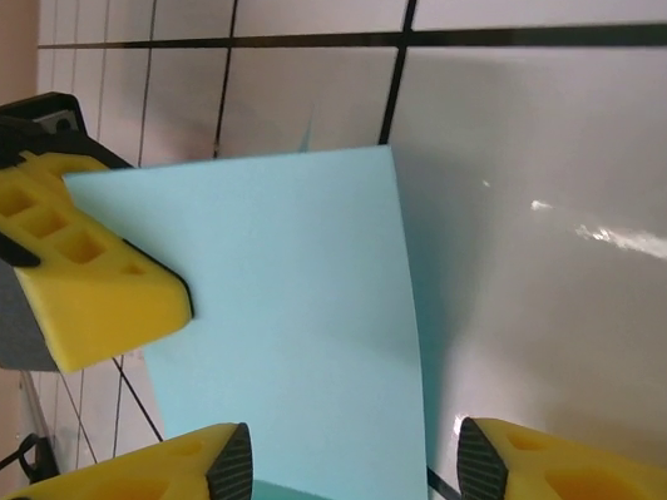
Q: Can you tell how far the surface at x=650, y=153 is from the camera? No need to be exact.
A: 8 cm
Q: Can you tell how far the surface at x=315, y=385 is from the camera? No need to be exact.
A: 12 cm
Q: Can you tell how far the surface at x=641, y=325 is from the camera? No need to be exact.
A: 8 cm
